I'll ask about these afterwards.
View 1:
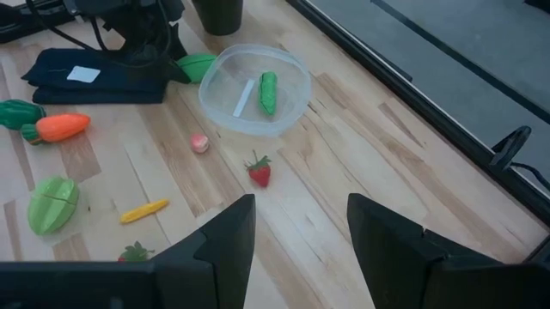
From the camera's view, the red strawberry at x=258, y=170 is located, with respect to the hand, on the left.
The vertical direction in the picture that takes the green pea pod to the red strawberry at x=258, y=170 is down.
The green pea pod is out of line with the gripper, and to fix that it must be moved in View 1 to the right.
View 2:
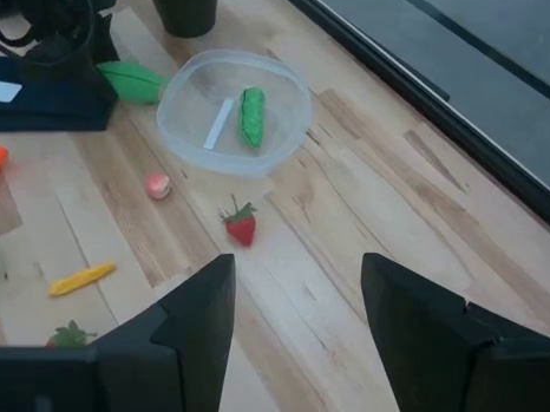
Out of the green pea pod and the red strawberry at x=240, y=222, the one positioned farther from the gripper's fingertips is the green pea pod.
